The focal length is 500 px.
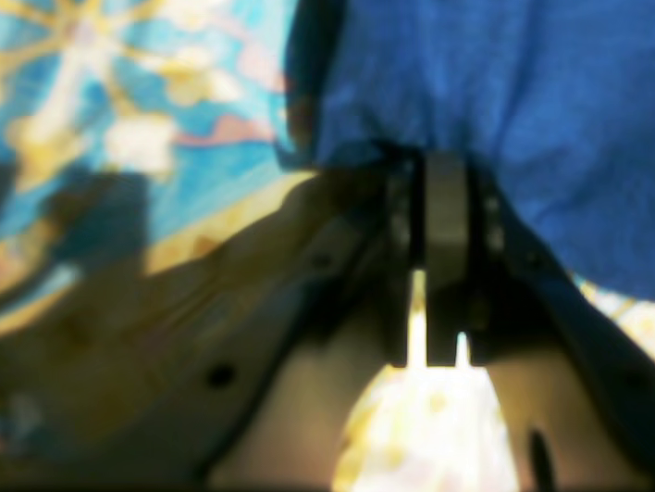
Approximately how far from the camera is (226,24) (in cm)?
12.1

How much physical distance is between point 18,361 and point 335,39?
0.10 meters

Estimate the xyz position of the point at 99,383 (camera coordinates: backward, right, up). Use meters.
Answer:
(-0.131, -0.050, -0.031)

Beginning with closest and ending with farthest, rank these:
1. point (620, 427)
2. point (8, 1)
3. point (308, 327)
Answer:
1. point (620, 427)
2. point (308, 327)
3. point (8, 1)

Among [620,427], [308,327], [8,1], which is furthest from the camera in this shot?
[8,1]

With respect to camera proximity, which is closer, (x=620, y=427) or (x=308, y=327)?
(x=620, y=427)

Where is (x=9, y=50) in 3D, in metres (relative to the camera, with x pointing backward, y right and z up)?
(-0.117, -0.063, 0.040)

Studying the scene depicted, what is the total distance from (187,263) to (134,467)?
7.4 cm

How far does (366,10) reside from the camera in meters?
0.12

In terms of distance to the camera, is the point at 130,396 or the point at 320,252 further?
the point at 130,396

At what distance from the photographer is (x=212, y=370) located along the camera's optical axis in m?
0.07

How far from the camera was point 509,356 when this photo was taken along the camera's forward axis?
8.6 centimetres

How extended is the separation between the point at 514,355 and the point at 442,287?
1.9cm

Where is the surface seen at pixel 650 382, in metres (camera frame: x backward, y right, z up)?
(-0.057, 0.040, -0.017)

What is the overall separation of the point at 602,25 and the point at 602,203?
2.05 inches

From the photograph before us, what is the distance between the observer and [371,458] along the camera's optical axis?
0.486 feet

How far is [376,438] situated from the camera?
14.8 cm

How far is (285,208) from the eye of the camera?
13.1cm

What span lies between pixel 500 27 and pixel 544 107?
0.081 ft

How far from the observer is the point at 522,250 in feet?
0.27

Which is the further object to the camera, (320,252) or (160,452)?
(320,252)

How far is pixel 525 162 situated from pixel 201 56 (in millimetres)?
85

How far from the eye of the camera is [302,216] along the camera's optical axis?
13.1cm
